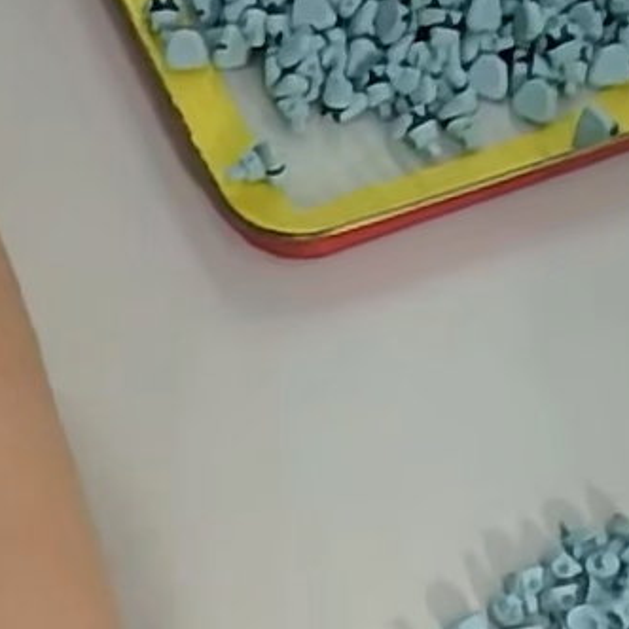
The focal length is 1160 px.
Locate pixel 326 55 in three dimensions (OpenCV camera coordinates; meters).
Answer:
(0.004, -0.069, 0.312)

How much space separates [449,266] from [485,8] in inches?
2.93

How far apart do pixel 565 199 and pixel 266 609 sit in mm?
136

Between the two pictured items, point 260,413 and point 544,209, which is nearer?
point 260,413

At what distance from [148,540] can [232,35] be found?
144 millimetres

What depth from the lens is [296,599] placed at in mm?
244

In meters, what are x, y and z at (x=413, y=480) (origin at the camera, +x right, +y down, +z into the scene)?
(0.022, 0.037, 0.257)

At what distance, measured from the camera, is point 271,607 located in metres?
0.243

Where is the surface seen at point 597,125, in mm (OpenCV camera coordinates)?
(73, -48, 297)

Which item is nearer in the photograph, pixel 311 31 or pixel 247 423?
pixel 247 423

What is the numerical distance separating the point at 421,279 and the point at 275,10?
0.289ft

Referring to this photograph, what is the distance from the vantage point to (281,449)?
10.33 inches

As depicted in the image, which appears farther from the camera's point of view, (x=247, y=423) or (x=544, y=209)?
(x=544, y=209)

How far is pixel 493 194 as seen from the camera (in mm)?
295

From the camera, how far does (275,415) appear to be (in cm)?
27.0

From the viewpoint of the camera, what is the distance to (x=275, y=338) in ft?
0.934

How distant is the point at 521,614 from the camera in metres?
0.238

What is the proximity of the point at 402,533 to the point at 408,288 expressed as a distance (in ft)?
0.214

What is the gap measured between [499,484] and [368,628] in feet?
0.143

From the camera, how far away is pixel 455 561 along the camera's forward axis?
24.9cm

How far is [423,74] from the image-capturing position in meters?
0.311
